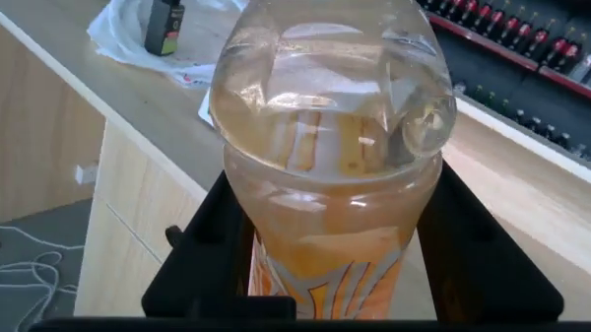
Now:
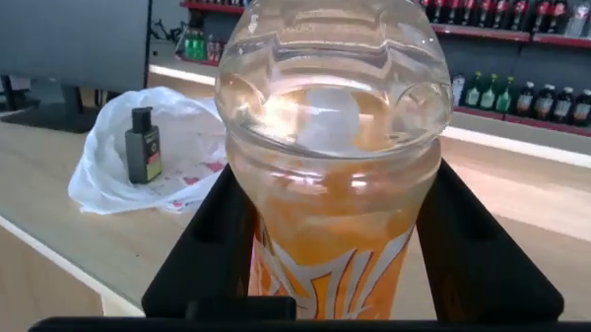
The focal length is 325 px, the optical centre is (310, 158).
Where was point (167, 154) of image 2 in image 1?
[183, 40]
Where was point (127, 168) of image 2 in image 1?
[144, 37]
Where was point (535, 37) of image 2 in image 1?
[541, 70]
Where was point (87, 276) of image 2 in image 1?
[98, 99]
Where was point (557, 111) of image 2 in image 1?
hidden
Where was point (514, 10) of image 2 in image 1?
[533, 38]
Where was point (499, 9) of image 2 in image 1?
[521, 32]
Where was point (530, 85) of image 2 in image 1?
[520, 112]
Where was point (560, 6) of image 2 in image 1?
[574, 48]
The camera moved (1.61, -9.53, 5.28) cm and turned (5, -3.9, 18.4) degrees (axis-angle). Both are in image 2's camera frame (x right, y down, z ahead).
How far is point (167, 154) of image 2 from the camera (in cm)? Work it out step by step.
Same point in image 1: (183, 40)
Lens distortion: small
Without the rotation = (183, 40) rotated by (-5, 3.9, -18.4) degrees = (185, 113)
Shift in y = 113 - 154 = -41 px
Pixels from centre = 113 - 158 = -45 px
Depth = (focal length * move down - pixels from centre * move ahead) / shift = (325 * (-9.53) - (-45) * 5.28) / (-41) = (-3097.25 - (-237.6)) / (-41) = -2859.65 / (-41) = 69.7 cm
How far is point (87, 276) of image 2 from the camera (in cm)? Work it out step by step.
Same point in image 1: (98, 99)
Lens distortion: small
Without the rotation = (98, 99) rotated by (-5, 3.9, -18.4) degrees = (126, 192)
Shift in y = 192 - 276 = -84 px
Pixels from centre = 192 - 158 = 34 px
Depth = (focal length * move down - pixels from centre * move ahead) / shift = (325 * (-9.53) - 34 * 5.28) / (-84) = (-3097.25 - 179.52) / (-84) = -3276.77 / (-84) = 39.0 cm
